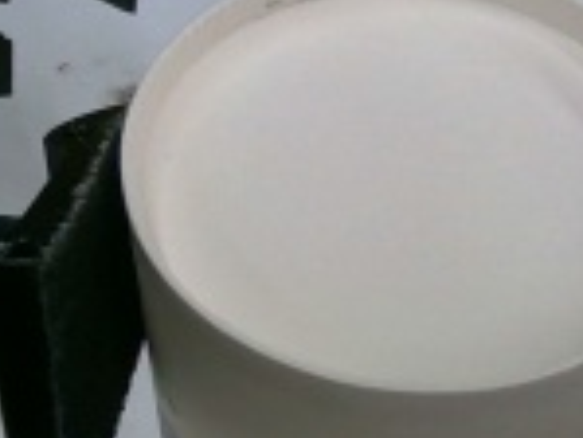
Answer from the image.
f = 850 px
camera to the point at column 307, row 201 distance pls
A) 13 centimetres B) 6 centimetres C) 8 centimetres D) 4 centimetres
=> C
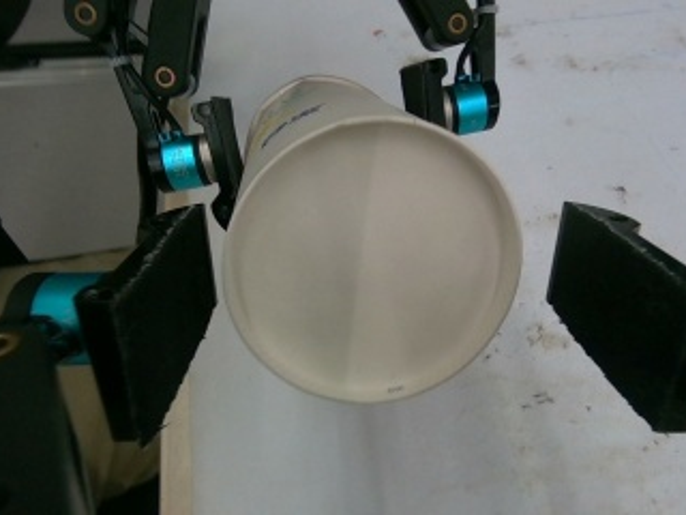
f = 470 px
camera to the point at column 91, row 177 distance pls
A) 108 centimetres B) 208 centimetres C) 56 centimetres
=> A
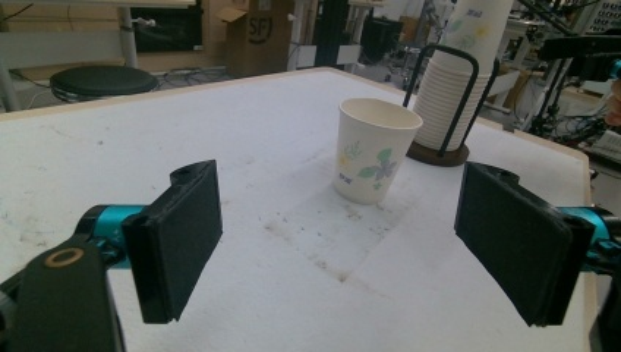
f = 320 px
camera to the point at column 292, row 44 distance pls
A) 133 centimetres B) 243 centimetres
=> B
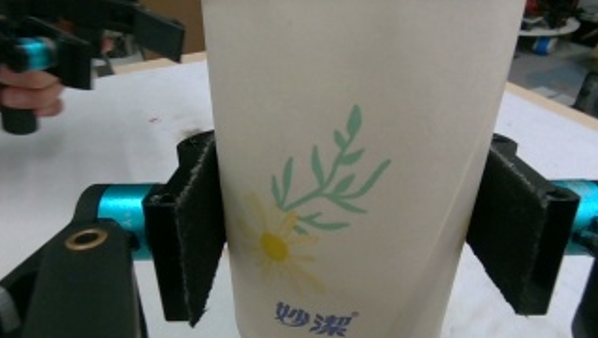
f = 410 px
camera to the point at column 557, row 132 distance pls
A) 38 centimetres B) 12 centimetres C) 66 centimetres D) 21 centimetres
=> A
